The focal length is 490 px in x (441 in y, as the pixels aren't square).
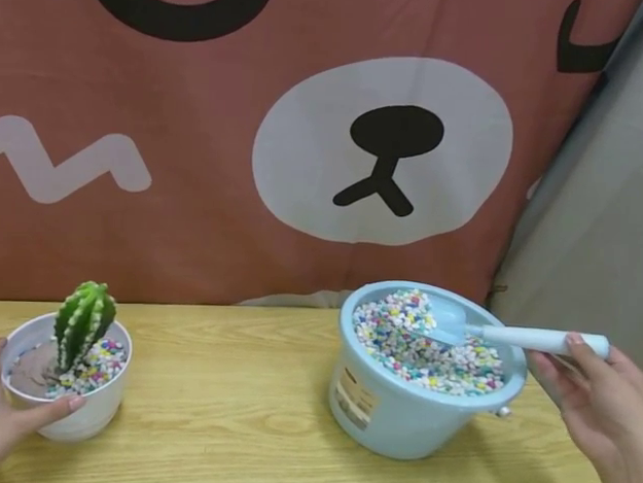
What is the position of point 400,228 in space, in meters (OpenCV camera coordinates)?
(0.108, -0.019, 0.708)

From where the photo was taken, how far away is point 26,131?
495mm

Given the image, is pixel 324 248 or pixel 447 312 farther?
pixel 324 248

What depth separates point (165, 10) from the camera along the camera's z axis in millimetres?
459

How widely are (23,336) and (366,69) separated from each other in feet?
1.61

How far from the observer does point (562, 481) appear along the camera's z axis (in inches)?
23.66

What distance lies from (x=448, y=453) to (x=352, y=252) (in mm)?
308

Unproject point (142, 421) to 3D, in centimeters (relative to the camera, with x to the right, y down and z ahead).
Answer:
(-20.3, 23.0, 52.4)

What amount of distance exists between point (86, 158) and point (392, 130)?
1.187 feet

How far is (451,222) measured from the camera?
71.6cm

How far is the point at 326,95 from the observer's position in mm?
565

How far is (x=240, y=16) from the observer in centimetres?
49.0

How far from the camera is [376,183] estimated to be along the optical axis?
2.136 ft

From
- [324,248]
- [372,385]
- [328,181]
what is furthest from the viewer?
[324,248]

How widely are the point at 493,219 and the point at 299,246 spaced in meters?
0.28

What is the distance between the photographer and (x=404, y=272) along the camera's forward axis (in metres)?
0.76

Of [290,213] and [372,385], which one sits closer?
[372,385]

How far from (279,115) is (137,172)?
184 millimetres

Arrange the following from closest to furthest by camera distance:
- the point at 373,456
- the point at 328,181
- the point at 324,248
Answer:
the point at 373,456 → the point at 328,181 → the point at 324,248

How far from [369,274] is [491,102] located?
0.30 meters

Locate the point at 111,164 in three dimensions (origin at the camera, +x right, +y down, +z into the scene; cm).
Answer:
(-24.7, -10.1, 54.6)

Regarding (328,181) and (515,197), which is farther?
(515,197)

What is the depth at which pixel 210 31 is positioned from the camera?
0.49 metres
